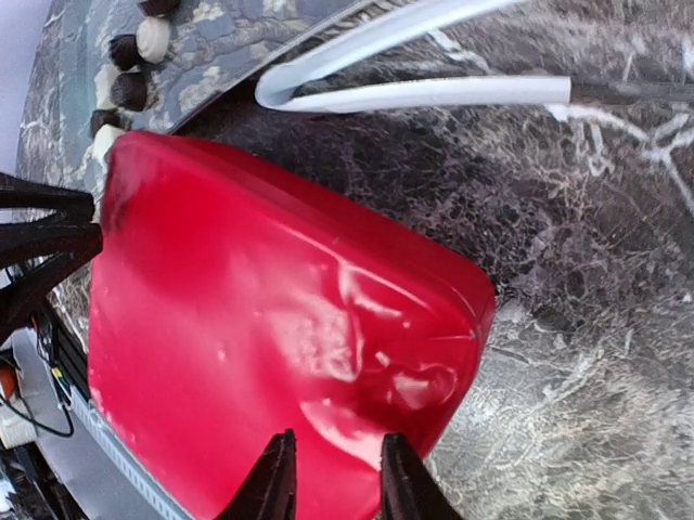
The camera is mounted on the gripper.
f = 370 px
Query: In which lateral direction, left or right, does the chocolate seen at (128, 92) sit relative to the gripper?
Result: Left for the chocolate seen at (128, 92).
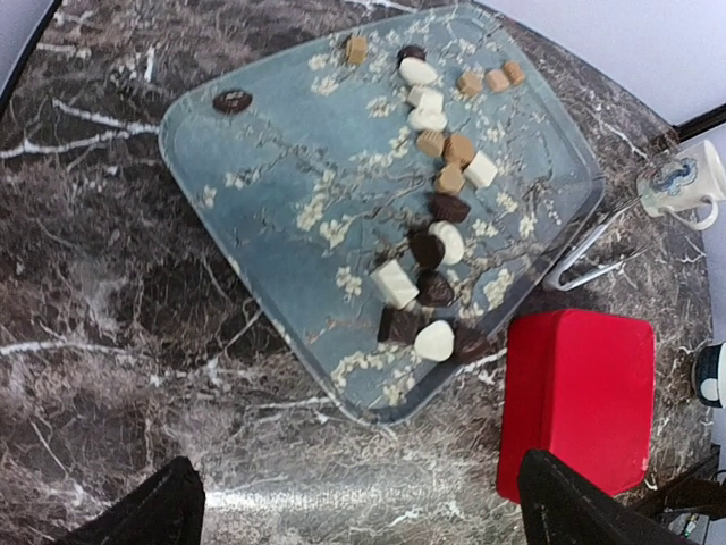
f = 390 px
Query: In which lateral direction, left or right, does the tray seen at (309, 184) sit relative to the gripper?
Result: Left for the tray seen at (309, 184).
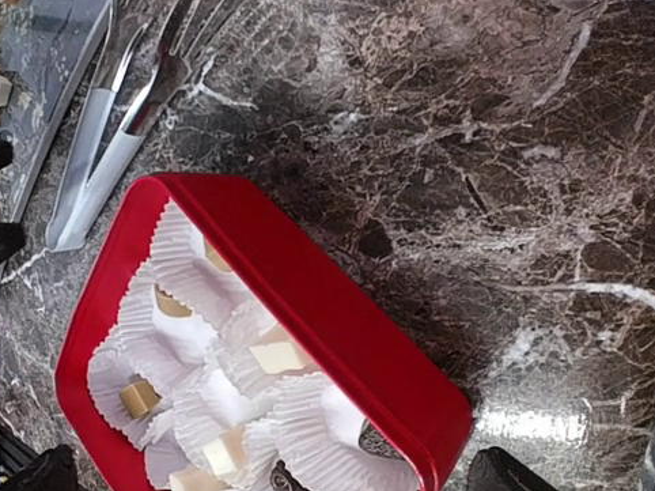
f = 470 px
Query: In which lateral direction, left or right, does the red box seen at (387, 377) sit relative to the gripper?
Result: Right for the red box seen at (387, 377).
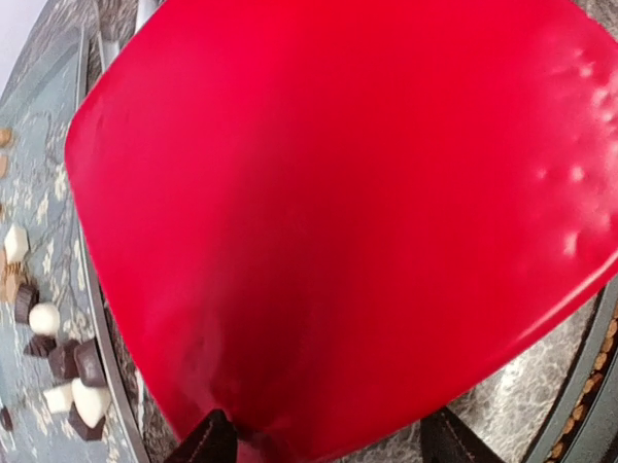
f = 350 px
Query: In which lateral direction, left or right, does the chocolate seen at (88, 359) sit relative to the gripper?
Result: Left for the chocolate seen at (88, 359).
